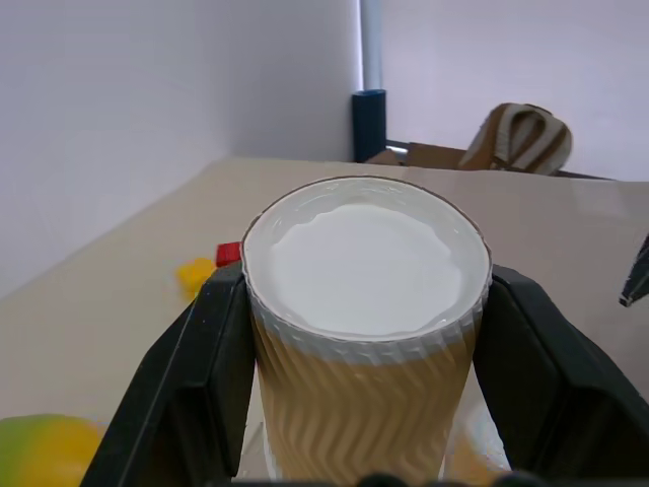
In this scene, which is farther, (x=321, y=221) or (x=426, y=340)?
(x=321, y=221)

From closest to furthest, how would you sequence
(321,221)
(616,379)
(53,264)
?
(616,379) → (321,221) → (53,264)

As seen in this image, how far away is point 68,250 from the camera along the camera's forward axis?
576 mm

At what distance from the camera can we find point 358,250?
0.09 m

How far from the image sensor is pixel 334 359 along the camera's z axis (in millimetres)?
69

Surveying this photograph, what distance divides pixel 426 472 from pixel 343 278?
46 millimetres

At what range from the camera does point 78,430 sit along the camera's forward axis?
0.870 feet

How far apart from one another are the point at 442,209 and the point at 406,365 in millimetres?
42

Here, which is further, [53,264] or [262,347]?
[53,264]

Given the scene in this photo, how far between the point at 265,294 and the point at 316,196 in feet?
0.11

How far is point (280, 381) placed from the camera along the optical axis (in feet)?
0.26

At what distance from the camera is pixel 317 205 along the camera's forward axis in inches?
3.86

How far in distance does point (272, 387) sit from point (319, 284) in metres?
0.02

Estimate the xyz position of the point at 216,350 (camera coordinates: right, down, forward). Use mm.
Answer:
(-17, 17, 62)

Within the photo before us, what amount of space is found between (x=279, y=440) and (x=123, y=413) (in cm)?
3.8

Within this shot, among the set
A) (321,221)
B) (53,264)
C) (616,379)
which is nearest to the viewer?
(616,379)

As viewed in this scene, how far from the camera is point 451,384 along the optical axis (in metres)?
0.08

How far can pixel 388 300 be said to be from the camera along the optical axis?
0.08 meters

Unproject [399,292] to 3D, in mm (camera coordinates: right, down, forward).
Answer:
(14, 10, 79)

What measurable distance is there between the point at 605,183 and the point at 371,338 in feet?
2.36

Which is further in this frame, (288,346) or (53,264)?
(53,264)

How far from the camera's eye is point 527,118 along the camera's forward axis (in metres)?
1.23

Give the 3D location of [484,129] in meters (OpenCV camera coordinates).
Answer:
(0.520, -0.377, 1.311)
